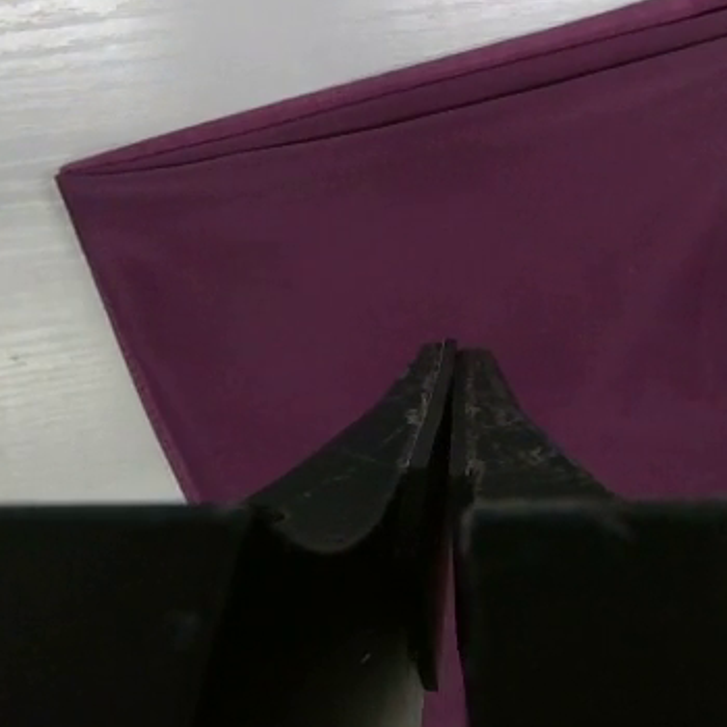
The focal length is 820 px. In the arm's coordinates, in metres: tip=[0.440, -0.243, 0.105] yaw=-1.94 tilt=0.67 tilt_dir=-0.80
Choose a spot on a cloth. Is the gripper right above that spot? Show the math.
Cloth: at (640, 202)
Going straight down, the gripper lands at: (368, 244)
Error right in the picture ≈ 0.086 m
Error up in the picture ≈ 0.005 m
Picture right, in the arm's axes = (cos(yaw), sin(yaw)) = (cos(-1.94), sin(-1.94)) = (-0.361, -0.933)
Picture up, in the arm's axes = (-sin(yaw), cos(yaw)) = (0.933, -0.361)
Move = error right × picture right + error up × picture up = 0.086 × (-0.361, -0.933) + 0.005 × (0.933, -0.361) = (-0.026, -0.082) m
Goal = tip + move = (0.440, -0.243) + (-0.026, -0.082) = (0.414, -0.325) m
Length of the move = √((-0.026)² + (-0.082)²) = 0.086 m
Lined up (within 0.02 m)? 0.086 ≥ 0.02, so no
